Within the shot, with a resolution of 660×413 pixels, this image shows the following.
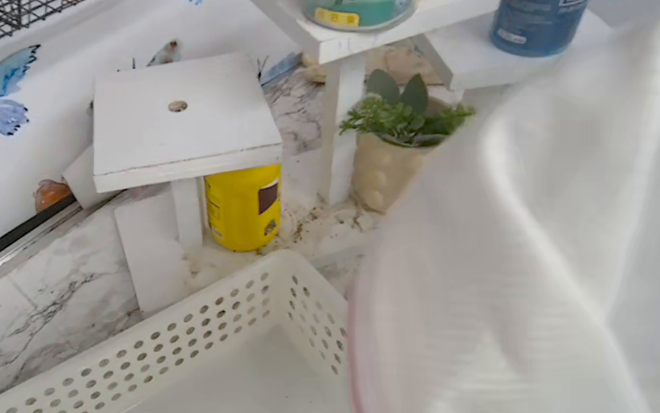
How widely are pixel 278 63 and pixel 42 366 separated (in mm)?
538

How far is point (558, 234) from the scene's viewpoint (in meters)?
0.12

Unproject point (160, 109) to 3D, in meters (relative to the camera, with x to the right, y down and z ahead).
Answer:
(-0.146, -0.078, 0.445)

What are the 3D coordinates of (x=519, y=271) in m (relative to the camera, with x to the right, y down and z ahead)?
(0.033, 0.012, 0.116)

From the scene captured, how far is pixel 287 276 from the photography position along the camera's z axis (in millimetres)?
462

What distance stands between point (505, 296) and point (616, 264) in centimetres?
1.8

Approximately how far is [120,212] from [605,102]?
1.724 feet

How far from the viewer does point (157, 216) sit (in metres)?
0.56

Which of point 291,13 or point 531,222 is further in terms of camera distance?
point 291,13

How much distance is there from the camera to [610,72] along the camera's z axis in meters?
0.11

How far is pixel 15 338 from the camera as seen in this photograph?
451mm

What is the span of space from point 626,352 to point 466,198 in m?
0.04

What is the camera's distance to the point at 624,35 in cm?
11.7

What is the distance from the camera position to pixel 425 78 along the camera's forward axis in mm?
562

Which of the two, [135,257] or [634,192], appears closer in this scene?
[634,192]

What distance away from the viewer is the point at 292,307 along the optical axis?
47.3cm

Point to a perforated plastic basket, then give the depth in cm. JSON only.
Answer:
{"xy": [63, 394], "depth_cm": 36.1}
